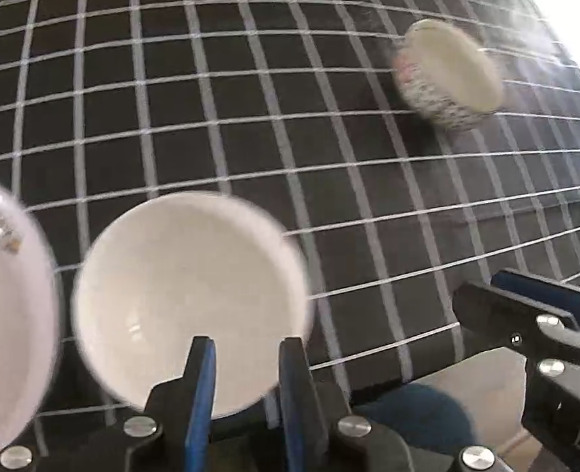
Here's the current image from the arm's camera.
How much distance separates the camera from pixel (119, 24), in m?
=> 0.278 m
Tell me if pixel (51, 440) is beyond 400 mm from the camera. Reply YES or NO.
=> NO
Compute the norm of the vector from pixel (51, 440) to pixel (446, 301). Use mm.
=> 270 mm
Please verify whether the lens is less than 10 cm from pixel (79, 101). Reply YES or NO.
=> NO
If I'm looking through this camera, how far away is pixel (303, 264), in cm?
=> 25.5 cm
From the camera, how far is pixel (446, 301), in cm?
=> 27.3 cm
